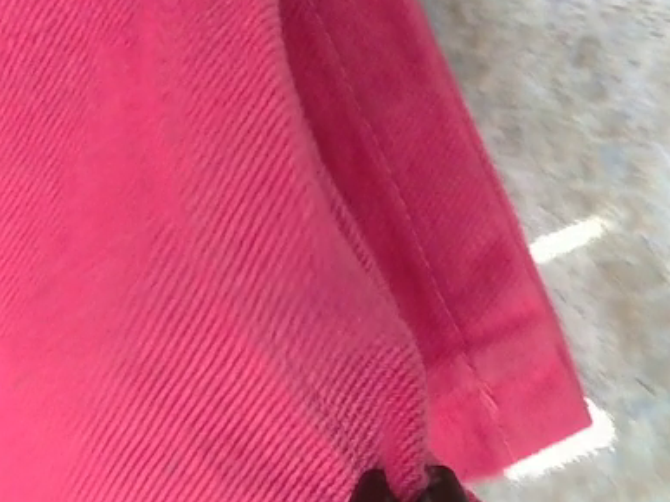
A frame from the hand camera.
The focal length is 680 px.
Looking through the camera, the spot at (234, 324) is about 109 millimeters away.
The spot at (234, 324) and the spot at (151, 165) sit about 28 millimeters from each other.
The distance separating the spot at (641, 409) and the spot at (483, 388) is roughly 35 millimeters.
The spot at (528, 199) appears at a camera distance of 123 millimeters.
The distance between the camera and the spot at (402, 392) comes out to 105 millimeters.
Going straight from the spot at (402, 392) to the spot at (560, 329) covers 42 millimeters.
